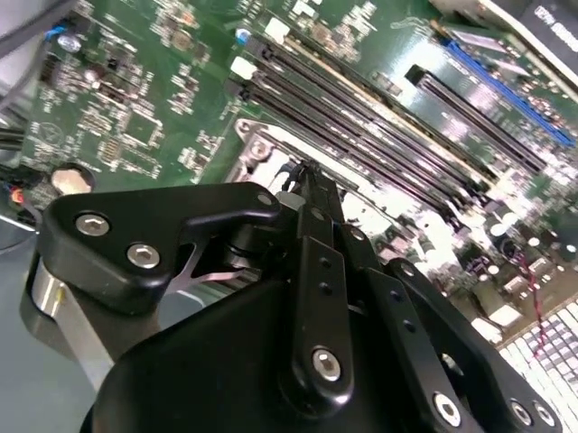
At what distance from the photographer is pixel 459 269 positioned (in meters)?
0.245

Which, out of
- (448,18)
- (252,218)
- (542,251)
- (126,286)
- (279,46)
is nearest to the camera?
(126,286)

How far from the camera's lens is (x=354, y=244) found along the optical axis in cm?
11.9

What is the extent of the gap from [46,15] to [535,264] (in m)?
0.286

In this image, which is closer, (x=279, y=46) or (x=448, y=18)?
(x=448, y=18)

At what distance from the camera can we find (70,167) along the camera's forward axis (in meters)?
0.196

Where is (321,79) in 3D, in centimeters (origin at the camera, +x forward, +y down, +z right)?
(17.1, -6.4, 1.6)

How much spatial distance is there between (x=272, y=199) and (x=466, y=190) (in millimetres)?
139

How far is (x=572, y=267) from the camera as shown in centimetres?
21.6

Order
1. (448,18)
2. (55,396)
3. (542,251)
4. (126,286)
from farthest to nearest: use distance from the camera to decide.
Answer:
(55,396), (542,251), (448,18), (126,286)

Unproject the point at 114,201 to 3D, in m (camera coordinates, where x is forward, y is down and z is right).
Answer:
(0.082, -0.003, -0.040)

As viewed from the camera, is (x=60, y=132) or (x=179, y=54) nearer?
(x=179, y=54)

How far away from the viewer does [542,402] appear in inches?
3.32

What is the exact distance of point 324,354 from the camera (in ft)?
0.215

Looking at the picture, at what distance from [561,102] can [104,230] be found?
0.482 feet

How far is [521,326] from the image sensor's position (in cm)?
23.0

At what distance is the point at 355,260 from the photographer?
4.30 inches

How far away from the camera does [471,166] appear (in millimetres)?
195

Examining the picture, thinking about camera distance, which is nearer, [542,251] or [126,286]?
[126,286]

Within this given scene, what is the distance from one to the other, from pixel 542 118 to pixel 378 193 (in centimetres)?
8.8

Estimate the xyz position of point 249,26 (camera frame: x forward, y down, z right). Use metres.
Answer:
(0.162, -0.086, -0.017)

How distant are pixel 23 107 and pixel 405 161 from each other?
21.4cm

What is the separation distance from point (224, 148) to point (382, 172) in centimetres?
8.9
